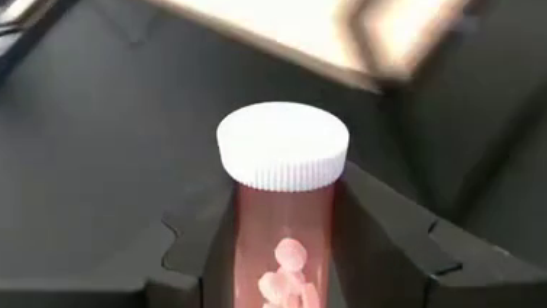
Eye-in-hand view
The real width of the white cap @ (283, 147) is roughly 26 millimetres.
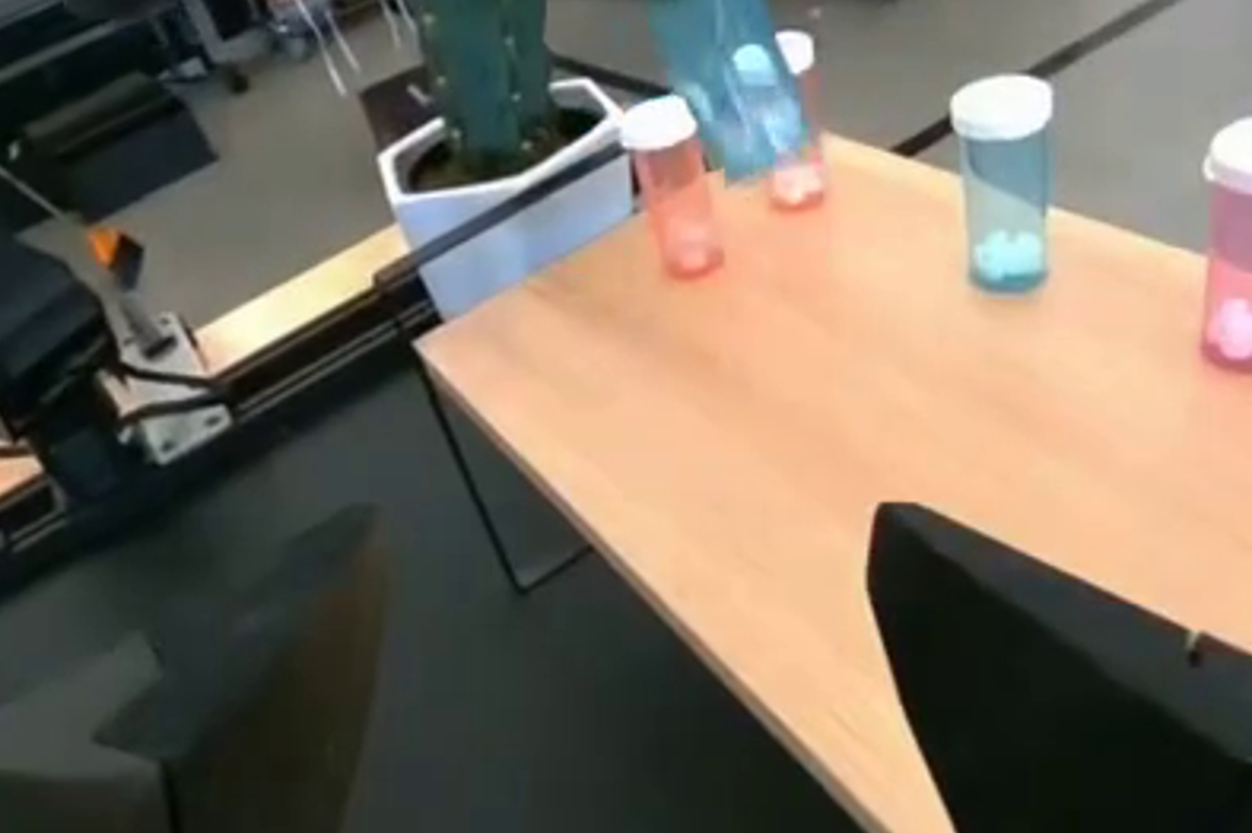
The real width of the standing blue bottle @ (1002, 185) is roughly 24 millimetres.
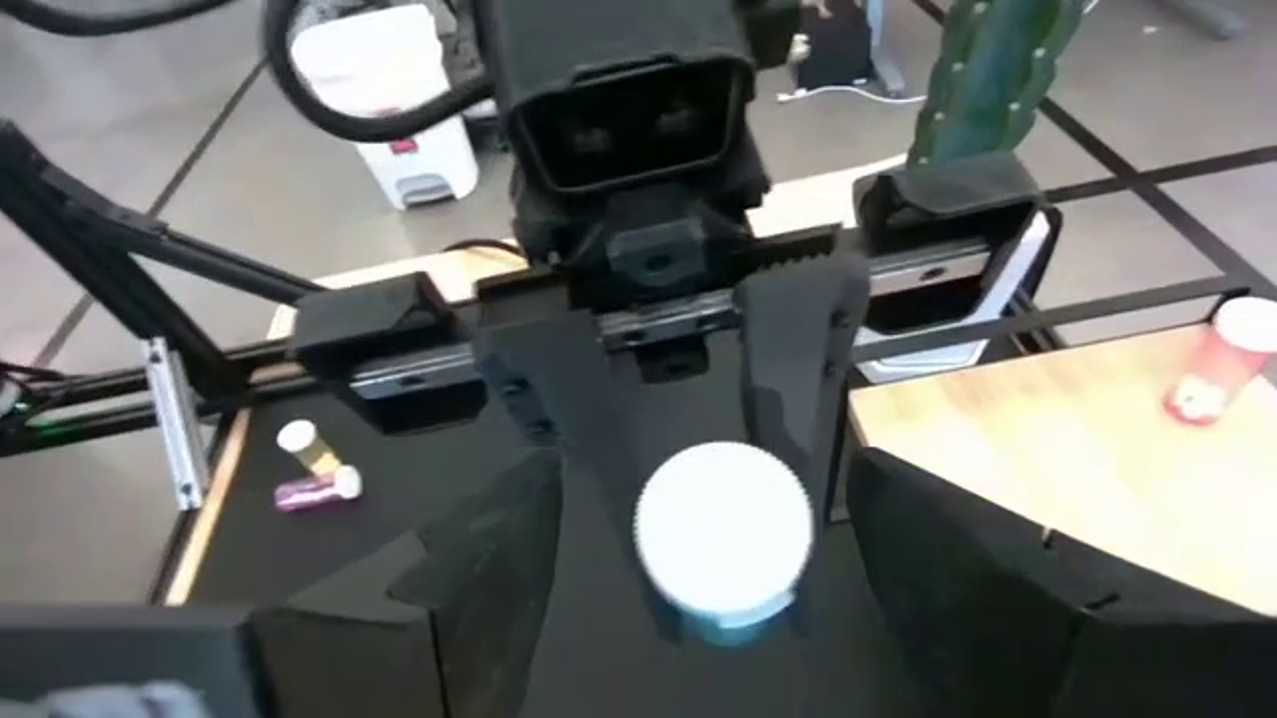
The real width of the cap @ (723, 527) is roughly 29 millimetres.
